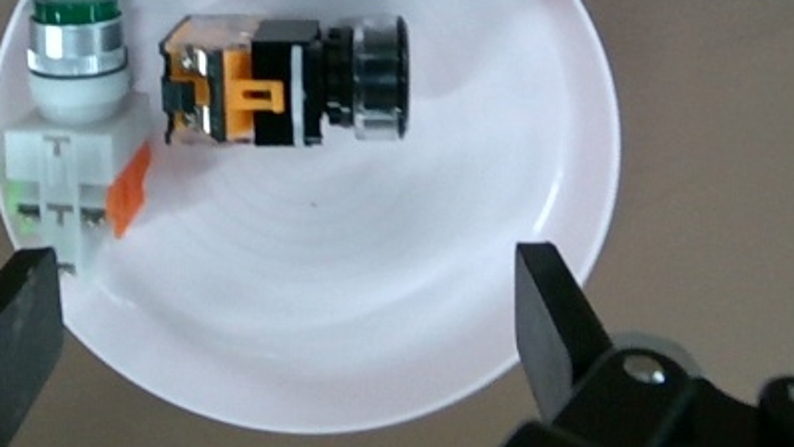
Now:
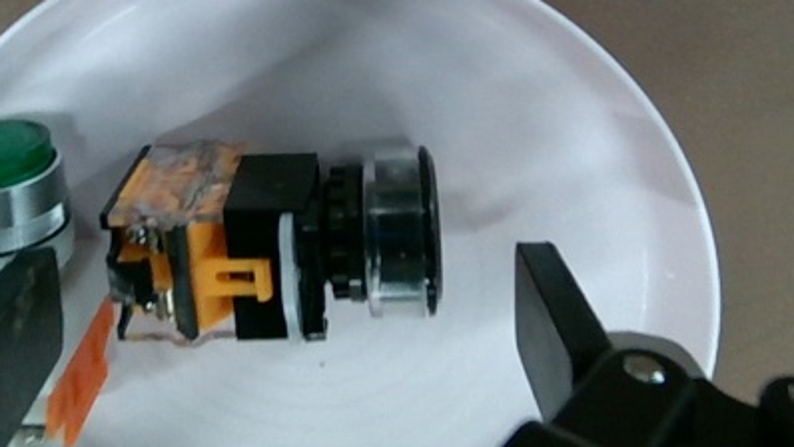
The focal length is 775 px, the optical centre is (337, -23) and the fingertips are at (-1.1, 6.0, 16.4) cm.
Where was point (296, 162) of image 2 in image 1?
[304, 22]
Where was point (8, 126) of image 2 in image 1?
out of view
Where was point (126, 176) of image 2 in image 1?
[175, 27]
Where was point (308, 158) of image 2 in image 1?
[312, 22]
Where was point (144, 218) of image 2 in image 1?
[191, 47]
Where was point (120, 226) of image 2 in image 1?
[172, 53]
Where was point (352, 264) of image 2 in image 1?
[343, 92]
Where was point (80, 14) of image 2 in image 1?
out of view
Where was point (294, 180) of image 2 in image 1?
[302, 29]
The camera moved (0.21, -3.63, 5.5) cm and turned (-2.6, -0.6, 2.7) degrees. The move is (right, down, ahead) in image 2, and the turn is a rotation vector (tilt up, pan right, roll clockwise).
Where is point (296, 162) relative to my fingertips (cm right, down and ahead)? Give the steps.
Match in image 1: (304, 22)
Lens distortion: small
Corrected for the turn = (304, 22) rotated by (2.6, 0.6, -2.7) degrees = (313, -12)
Shift in y = -12 - 162 = -174 px
Pixels from centre = -12 - (-23) = 11 px
Depth = (focal length × move down - pixels from centre × move ahead) / shift = (775 × (-3.63) - 11 × 5.5) / (-174) = (-2813.25 - 60.5) / (-174) = -2873.75 / (-174) = 16.5 cm
Right of the camera = (x - centre x) × depth / focal length = (296 - 337) × 16.5 / 775 = -0.9 cm
Down from the camera = (y - centre y) × depth / focal length = (162 - (-23)) × 16.5 / 775 = 3.9 cm
Offset = (right, down, depth) - fingertips = (-0.9, 3.9, 16.5) - (-1.1, 6.0, 16.4) = (0.2, -2.1, 0.1) cm
Between the fingers? no
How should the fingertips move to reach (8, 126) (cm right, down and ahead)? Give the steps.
Match in image 1: out of view, so can't triangulate
Depth by eye ≈ 17.2 cm
Right of the camera = (x - centre x) × depth / focal length = (8 - 337) × 17.2 / 775 = -7.3 cm
Down from the camera = (y - centre y) × depth / focal length = (126 - (-23)) × 17.2 / 775 = 3.3 cm
Offset = (right, down, depth) - fingertips = (-7.3, 3.3, 17.2) - (-1.1, 6.0, 16.4) = (-6.2, -2.7, 0.8) cm
Between the fingers? no
